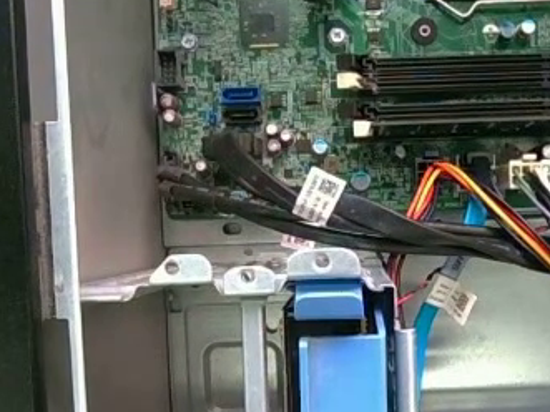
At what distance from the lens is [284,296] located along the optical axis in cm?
16.6

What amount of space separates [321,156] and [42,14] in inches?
6.33

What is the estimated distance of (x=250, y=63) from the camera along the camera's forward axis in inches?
11.88

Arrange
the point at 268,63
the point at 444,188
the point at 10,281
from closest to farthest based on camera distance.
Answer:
1. the point at 10,281
2. the point at 444,188
3. the point at 268,63

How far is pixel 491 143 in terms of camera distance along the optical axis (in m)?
0.285

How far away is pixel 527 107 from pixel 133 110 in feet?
0.541

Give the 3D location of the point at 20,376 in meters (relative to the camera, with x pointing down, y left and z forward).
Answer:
(0.037, 0.055, 0.146)

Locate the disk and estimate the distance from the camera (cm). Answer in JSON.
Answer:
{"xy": [344, 384], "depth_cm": 15.5}

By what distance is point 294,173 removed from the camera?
29.7 cm

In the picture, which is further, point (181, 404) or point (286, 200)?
point (181, 404)

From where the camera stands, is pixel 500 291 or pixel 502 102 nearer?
pixel 502 102

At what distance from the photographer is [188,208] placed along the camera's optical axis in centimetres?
29.7

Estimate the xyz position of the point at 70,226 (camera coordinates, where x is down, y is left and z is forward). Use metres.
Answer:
(0.005, 0.046, 0.153)

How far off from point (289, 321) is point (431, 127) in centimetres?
14.7

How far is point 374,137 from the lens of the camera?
0.285m

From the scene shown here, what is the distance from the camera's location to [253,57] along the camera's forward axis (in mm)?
302

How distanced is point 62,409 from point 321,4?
21.3cm

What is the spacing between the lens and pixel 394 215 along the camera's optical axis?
22.5cm
